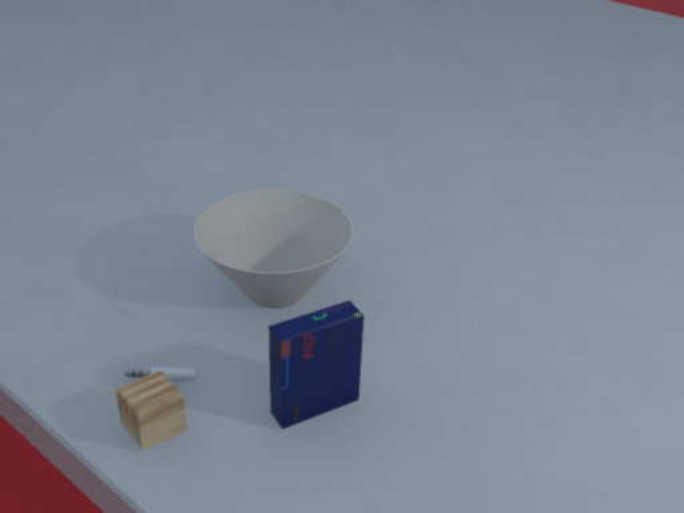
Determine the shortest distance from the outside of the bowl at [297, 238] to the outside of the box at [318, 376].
Approximately 5 centimetres

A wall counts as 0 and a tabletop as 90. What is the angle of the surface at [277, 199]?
Approximately 30°

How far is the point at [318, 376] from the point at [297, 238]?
Approximately 14 centimetres

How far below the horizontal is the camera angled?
Approximately 33°

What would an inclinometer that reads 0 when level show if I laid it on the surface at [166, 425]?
Approximately 90°

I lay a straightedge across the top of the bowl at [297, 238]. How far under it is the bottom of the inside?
Approximately 4 centimetres

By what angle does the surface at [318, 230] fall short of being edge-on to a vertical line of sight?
Approximately 33°

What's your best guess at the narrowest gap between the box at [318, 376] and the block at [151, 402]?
Approximately 4 centimetres

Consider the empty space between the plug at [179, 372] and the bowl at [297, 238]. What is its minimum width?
Approximately 6 centimetres

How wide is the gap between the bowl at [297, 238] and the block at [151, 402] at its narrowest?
Approximately 7 centimetres

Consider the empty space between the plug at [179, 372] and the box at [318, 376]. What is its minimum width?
Approximately 5 centimetres

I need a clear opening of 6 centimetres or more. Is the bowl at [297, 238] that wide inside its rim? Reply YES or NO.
YES

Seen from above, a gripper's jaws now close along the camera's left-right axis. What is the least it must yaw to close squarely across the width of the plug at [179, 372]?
Approximately 88°

